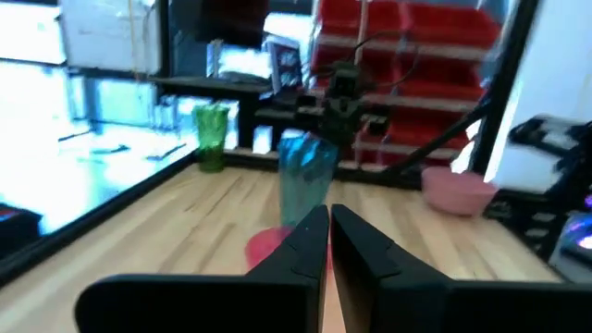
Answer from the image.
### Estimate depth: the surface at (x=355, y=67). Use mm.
Somewhere near 585 mm.

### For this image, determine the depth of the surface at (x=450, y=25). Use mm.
That's 2014 mm.

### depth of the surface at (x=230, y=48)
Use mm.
The surface at (x=230, y=48) sits about 1261 mm away.

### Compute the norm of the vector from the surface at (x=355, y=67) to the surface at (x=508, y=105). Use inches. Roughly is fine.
Roughly 16 in in a straight line.

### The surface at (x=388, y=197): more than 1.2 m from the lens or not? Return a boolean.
false

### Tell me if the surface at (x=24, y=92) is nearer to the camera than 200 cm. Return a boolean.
false

